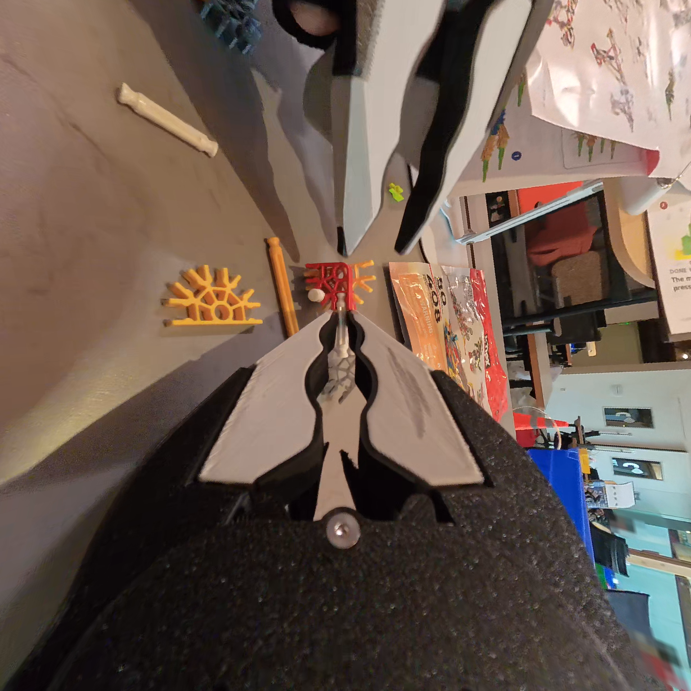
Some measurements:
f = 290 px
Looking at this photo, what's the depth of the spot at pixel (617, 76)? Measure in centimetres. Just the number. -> 16.8
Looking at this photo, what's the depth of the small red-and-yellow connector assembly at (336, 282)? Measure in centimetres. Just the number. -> 14.8
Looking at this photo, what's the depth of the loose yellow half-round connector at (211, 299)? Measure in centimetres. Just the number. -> 11.4
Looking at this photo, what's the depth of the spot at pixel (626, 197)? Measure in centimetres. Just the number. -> 22.8
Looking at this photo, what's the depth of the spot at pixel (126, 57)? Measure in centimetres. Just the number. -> 10.4
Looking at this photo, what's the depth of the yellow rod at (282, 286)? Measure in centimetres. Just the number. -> 14.4
